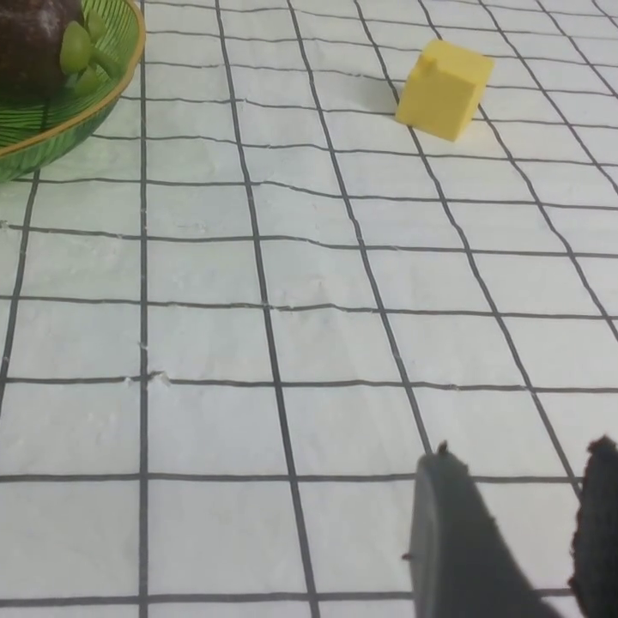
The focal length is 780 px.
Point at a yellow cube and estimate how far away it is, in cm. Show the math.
Position in the image: (444, 88)
Edges: (427, 132), (460, 47)
Apparent size = sqrt((460 - 427)^2 + (132 - 47)^2) = 91 px
True size: about 4.5 cm
Distance from the camera = focal length * true size / apparent size = 780 * 4.5 / 91 = 38.6 cm
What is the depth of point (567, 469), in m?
0.27
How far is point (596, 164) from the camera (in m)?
0.41
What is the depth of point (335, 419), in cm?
26.9
